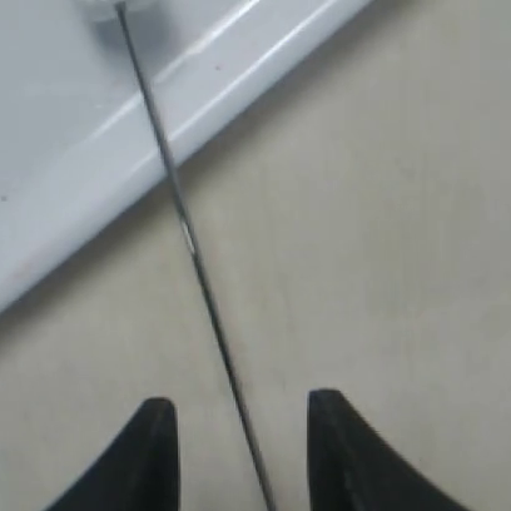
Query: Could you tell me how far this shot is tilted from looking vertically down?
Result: 13°
